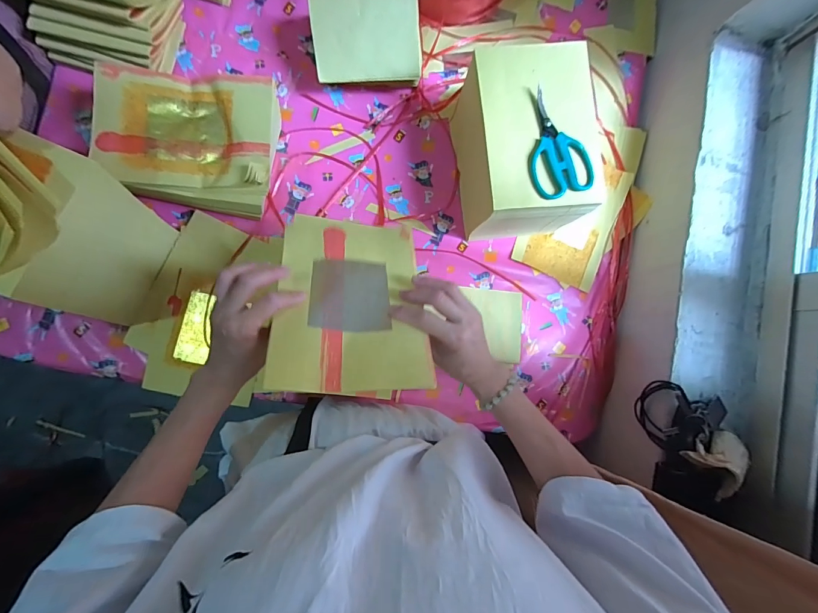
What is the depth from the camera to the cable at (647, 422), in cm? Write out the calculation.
Edges: (678, 384), (646, 435)
Physical size across the line of sight ≈ 8.8 cm
Size in the image = √((678 - 646)² + (435 - 384)²) = 60 px
Focal length ≈ 370 px
Depth = focal length × physical size / size in the image = 370 × 8.8 / 60 = 54.3 cm
